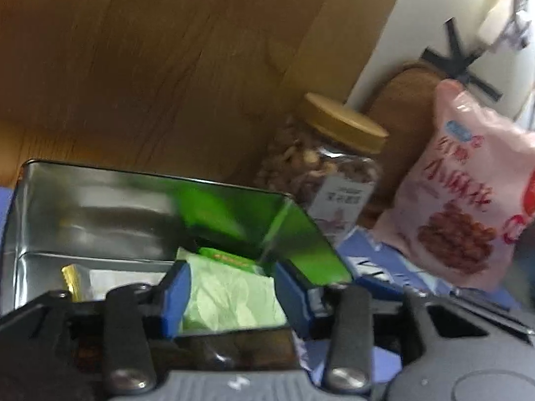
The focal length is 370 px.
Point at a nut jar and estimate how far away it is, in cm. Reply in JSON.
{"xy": [318, 158], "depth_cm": 31.1}
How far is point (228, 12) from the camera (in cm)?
28.7
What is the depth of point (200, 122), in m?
0.35
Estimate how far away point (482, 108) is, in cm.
37.4
